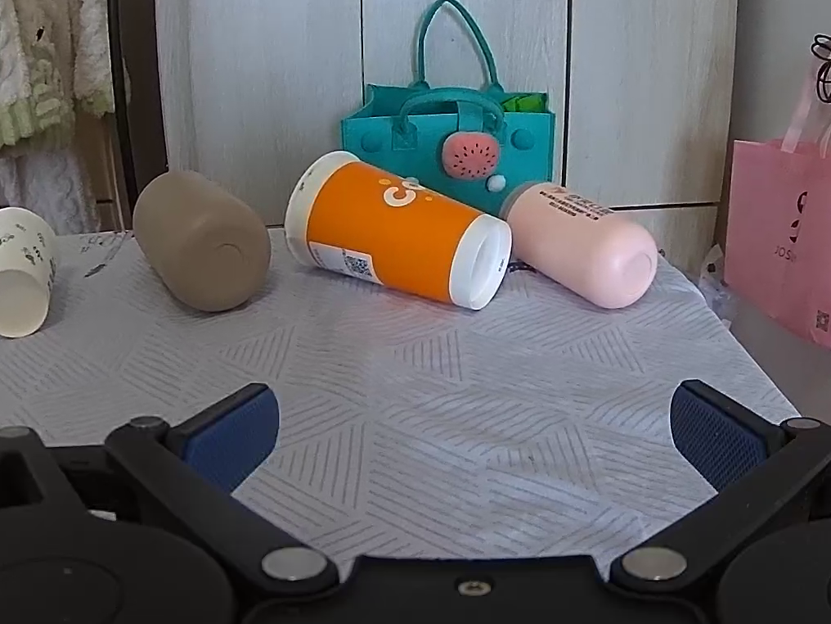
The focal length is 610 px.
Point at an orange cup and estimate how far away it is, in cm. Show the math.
Position in the image: (357, 220)
Edges: (290, 198), (508, 259)
Size in pixels = sqrt((508 - 290)^2 + (259 - 198)^2) = 226 px
Physical size: about 15.1 cm
Distance from the camera = focal length * physical size / size in pixels = 610 * 15.1 / 226 = 40.8 cm
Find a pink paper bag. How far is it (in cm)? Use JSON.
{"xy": [802, 201], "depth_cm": 80.7}
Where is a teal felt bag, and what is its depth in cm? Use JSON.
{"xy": [471, 146], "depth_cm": 80.6}
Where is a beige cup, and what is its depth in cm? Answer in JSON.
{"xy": [12, 242], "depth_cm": 32.6}
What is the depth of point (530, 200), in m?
0.426
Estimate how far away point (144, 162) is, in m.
1.165
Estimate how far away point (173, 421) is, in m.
0.266
